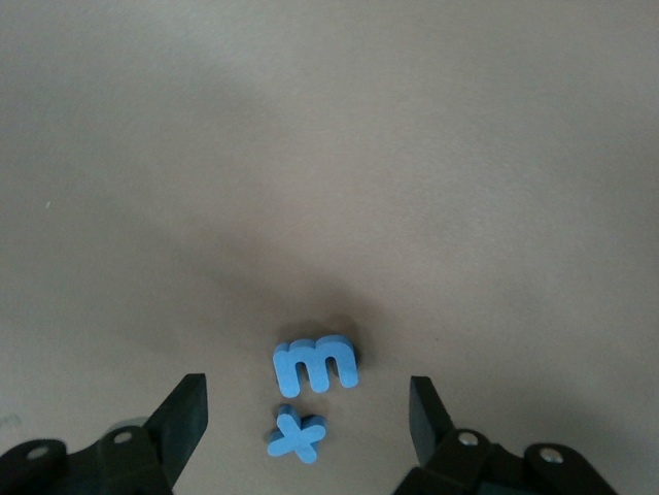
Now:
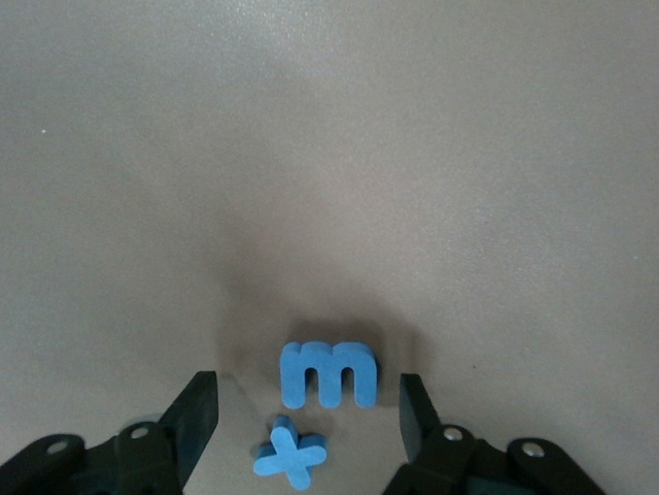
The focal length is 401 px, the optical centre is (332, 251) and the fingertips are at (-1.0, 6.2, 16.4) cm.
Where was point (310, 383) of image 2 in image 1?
[302, 374]
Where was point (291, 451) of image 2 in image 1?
[296, 432]
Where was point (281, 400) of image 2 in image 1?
[280, 392]
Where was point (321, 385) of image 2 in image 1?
[311, 374]
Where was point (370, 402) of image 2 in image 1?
[353, 382]
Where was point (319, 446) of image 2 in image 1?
[319, 424]
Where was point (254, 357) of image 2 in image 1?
[246, 351]
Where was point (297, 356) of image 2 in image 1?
[286, 354]
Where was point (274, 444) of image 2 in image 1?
[281, 429]
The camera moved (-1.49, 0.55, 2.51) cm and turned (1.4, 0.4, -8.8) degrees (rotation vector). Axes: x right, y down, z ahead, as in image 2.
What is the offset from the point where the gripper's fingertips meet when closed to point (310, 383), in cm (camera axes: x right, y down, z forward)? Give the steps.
In image 1: (302, 374)
Lens distortion: small
With the camera's turn undone = (302, 374) rotated by (-1.4, -0.4, 8.8) degrees = (280, 379)
Shift in x = 280 - 310 = -30 px
Pixels from centre = 280 - 332 = -52 px
Depth = (focal length * move right - pixels from centre * move ahead) / shift = (401 * (-1.49) - (-52) * 2.51) / (-30) = (-597.49 - (-130.52)) / (-30) = -466.97 / (-30) = 15.6 cm
Right of the camera = (x - centre x) * depth / focal length = (310 - 332) * 15.6 / 401 = -0.9 cm
Down from the camera = (y - centre y) * depth / focal length = (383 - 251) * 15.6 / 401 = 5.1 cm
Offset = (right, down, depth) - fingertips = (-0.9, 5.1, 15.6) - (-1.0, 6.2, 16.4) = (0.1, -1.1, -0.8) cm
Between the fingers? maybe
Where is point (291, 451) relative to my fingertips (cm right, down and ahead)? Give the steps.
In image 1: (296, 432)
Lens distortion: small
With the camera's turn undone = (296, 432) rotated by (-1.4, -0.4, 8.8) degrees = (264, 436)
Shift in x = 264 - 291 = -27 px
Pixels from centre = 264 - 332 = -68 px
Depth = (focal length * move right - pixels from centre * move ahead) / shift = (401 * (-1.49) - (-68) * 2.51) / (-27) = (-597.49 - (-170.68)) / (-27) = -426.81 / (-27) = 15.8 cm
Right of the camera = (x - centre x) * depth / focal length = (291 - 332) * 15.8 / 401 = -1.6 cm
Down from the camera = (y - centre y) * depth / focal length = (451 - 251) * 15.8 / 401 = 7.9 cm
Offset = (right, down, depth) - fingertips = (-1.6, 7.9, 15.8) - (-1.0, 6.2, 16.4) = (-0.6, 1.7, -0.6) cm
Between the fingers? maybe
